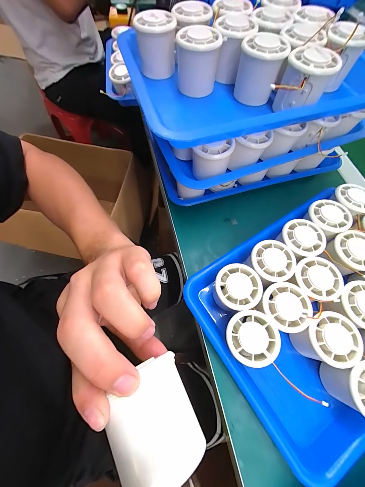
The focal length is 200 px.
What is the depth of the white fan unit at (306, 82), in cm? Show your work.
Opposite edges: (322, 46), (275, 111)
Real size: about 10.1 cm
Apparent size = sqrt((322 - 275)^2 + (111 - 46)^2) = 80 px
Depth = focal length * real size / apparent size = 200 * 10.1 / 80 = 25.2 cm
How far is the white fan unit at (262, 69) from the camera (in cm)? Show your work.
Opposite edges: (272, 33), (240, 103)
Real size: about 10.4 cm
Apparent size = sqrt((272 - 240)^2 + (103 - 33)^2) = 77 px
Depth = focal length * real size / apparent size = 200 * 10.4 / 77 = 27.0 cm
